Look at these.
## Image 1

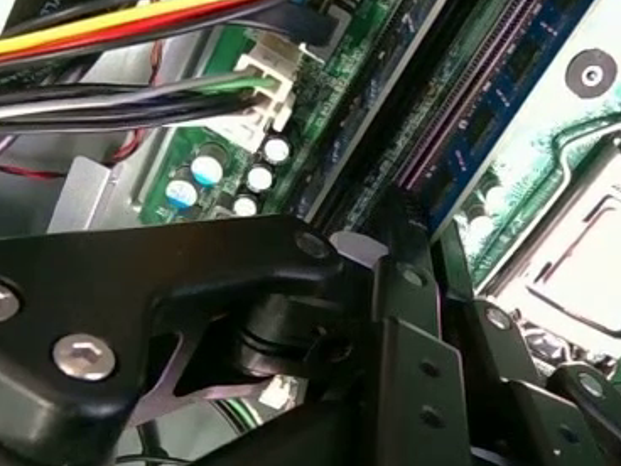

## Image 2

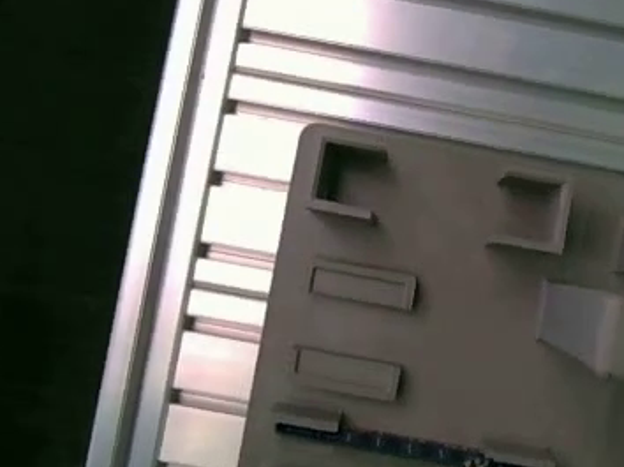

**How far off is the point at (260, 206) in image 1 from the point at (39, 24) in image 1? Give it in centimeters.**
7.3 cm.

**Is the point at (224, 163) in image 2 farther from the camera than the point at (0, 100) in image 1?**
Yes.

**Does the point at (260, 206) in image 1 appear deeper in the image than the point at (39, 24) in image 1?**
Yes.

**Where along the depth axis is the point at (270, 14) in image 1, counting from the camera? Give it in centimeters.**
11.8 cm.

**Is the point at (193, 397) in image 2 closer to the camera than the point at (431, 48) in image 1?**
No.

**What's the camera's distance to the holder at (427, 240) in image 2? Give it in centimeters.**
36.7 cm.

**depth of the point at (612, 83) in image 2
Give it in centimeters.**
36.4 cm.

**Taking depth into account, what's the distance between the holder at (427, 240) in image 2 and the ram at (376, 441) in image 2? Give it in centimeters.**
10.7 cm.

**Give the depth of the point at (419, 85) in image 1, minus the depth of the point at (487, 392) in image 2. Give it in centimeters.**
-20.2 cm.

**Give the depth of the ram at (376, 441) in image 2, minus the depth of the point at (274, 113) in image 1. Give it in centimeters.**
20.9 cm.

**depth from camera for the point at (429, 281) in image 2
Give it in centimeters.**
36.6 cm.

